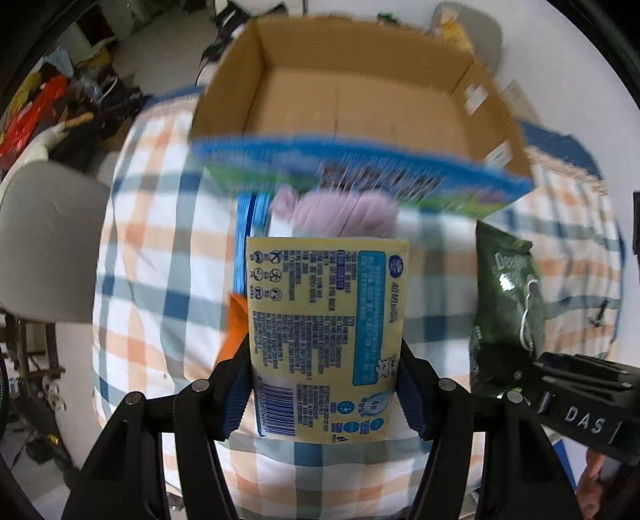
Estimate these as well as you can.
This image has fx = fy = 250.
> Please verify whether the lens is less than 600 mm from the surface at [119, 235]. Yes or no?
Yes
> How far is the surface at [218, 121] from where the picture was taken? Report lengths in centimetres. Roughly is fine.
21 cm
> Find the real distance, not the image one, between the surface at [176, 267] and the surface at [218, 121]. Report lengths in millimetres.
172 mm
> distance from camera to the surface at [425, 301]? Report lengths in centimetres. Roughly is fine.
27 cm
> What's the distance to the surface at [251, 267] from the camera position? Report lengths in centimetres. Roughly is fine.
9 cm
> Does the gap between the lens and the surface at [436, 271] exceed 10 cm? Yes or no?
Yes
